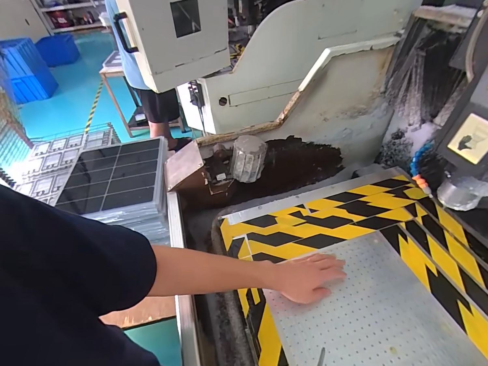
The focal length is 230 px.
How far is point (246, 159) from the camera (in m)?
0.68
